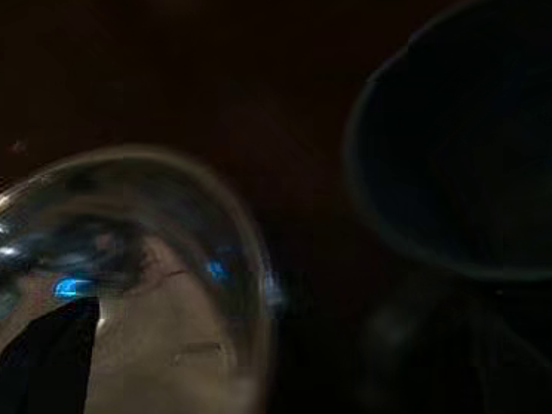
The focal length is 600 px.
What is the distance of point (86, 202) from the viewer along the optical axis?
0.244 m

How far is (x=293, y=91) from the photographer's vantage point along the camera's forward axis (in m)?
0.297

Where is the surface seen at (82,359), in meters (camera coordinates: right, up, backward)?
(-0.032, -0.025, -0.096)

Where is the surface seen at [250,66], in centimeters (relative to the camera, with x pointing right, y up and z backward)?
(-1.5, 7.6, -33.0)

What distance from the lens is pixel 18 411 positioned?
0.232 feet

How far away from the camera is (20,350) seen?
0.086 meters

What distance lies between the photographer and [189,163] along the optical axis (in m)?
0.217

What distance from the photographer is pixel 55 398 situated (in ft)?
0.270

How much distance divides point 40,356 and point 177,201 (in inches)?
5.56

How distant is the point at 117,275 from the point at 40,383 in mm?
160

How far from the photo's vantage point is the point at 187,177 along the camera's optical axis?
0.215 meters

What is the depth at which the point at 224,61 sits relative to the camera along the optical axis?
1.140ft

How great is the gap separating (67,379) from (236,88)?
0.826ft

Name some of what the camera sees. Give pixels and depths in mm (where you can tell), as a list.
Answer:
- dark bowl [531,143]
- steel bowl [172,382]: 199 mm
